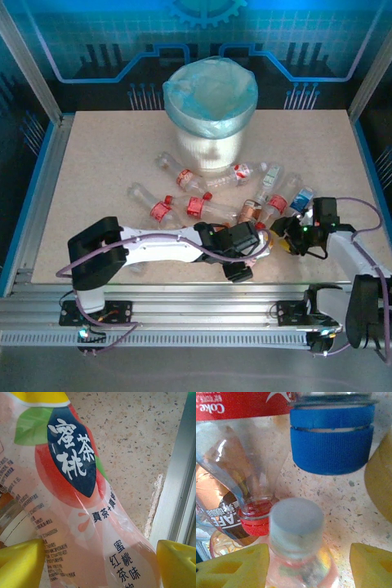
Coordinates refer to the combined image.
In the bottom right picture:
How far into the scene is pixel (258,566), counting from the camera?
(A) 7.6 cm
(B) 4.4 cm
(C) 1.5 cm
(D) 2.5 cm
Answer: A
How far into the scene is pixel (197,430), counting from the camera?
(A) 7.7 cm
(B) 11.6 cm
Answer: A
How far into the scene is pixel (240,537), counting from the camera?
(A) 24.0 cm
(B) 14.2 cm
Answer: B
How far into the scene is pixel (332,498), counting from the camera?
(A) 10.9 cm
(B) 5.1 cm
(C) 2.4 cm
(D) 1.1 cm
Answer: A
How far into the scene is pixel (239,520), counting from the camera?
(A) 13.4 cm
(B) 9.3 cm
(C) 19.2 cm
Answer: A
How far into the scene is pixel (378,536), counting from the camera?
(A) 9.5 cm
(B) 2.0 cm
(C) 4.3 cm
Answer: A
